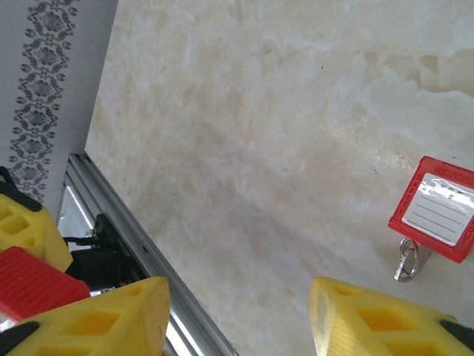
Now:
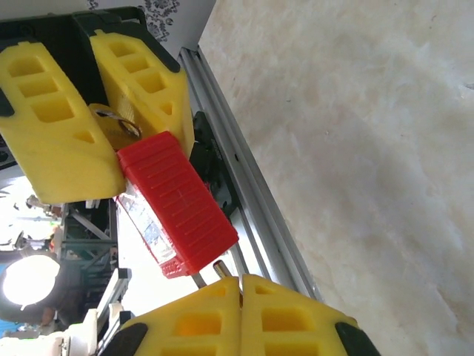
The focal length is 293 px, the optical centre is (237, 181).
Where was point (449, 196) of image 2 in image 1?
[297, 249]
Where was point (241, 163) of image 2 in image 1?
[149, 255]
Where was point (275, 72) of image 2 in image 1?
[157, 171]
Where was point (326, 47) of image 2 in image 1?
[189, 147]
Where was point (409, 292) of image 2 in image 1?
[298, 332]
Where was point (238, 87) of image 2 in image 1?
[129, 187]
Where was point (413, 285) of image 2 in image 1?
[298, 326]
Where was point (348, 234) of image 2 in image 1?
[246, 298]
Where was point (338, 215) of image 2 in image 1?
[235, 284]
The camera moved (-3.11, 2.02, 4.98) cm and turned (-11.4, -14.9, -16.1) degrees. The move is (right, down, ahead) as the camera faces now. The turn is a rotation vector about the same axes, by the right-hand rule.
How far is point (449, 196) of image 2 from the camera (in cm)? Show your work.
In image 1: (297, 249)
Lens distortion: small
Corrected for the turn = (297, 249) rotated by (11.4, 14.9, 16.1) degrees = (364, 219)
Parallax in x = 364 - 449 = -85 px
Pixels from centre = 364 - 237 = 127 px
Depth = (focal length * move right - pixels from centre * move ahead) / parallax = (293 * (-3.11) - 127 * 4.98) / (-85) = (-911.23 - 632.46) / (-85) = -1543.69 / (-85) = 18.2 cm
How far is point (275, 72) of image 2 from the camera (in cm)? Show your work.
In image 1: (157, 171)
Lens distortion: small
Corrected for the turn = (157, 171) rotated by (11.4, 14.9, 16.1) degrees = (247, 102)
Parallax in y = 102 - 72 = 30 px
Pixels from centre = 102 - 181 = -79 px
Depth = (focal length * move down - pixels from centre * move ahead) / parallax = (293 * 2.02 - (-79) * 4.98) / 30 = (591.86 - (-393.42)) / 30 = 985.28 / 30 = 32.8 cm
